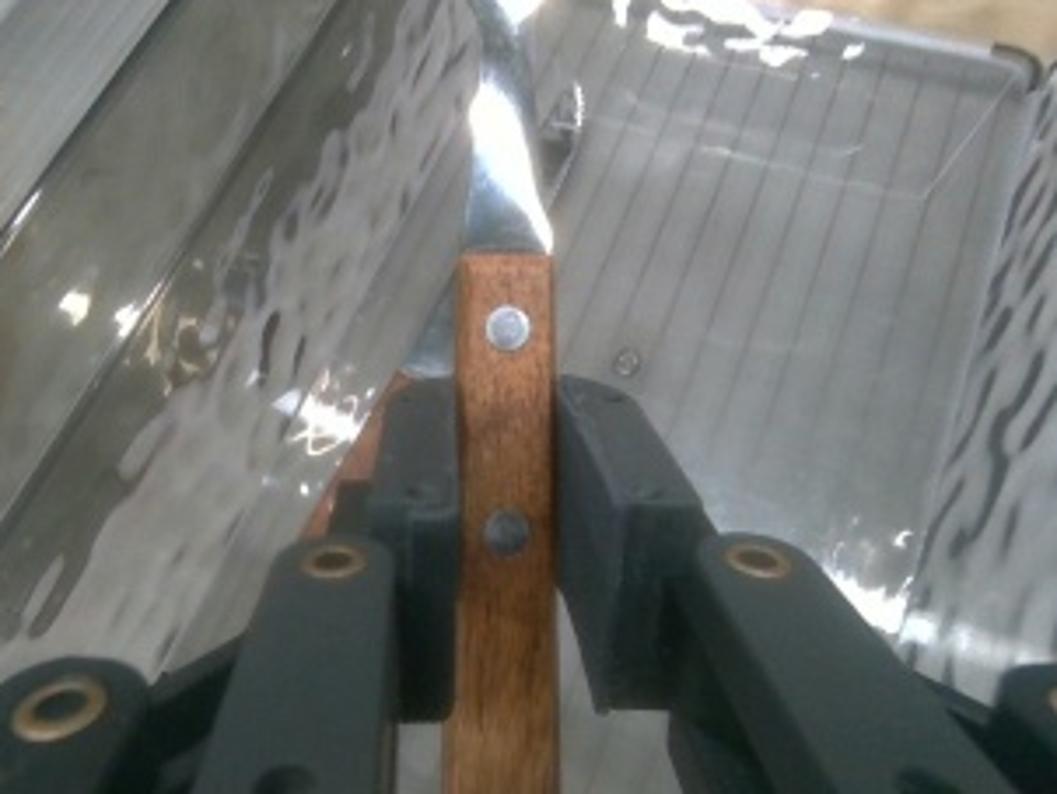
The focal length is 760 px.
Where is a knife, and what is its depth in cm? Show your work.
Pixel: (505, 442)
Edge pixels: (456, 388), (551, 388)
Span in pixels = 551 - 456 = 95 px
Physical span ~ 1.1 cm
Distance from the camera = focal length * physical span / span in pixels = 760 * 1.1 / 95 = 8.8 cm
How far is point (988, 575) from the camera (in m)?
0.134
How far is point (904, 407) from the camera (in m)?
0.181
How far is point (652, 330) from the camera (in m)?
0.198
